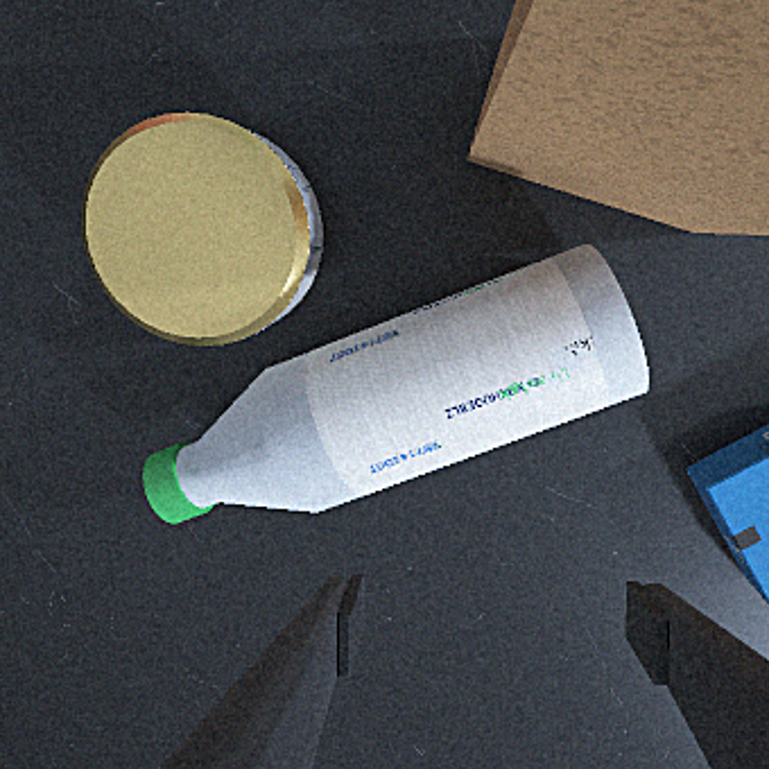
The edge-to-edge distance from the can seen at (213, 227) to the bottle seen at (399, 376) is 14 mm.
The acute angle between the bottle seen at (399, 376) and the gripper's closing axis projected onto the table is 22°.
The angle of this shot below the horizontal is 74°.
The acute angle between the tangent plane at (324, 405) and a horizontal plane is 28°.
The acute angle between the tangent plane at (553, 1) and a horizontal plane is 90°.
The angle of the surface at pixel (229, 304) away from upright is 90°.
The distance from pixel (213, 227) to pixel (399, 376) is 88 mm.
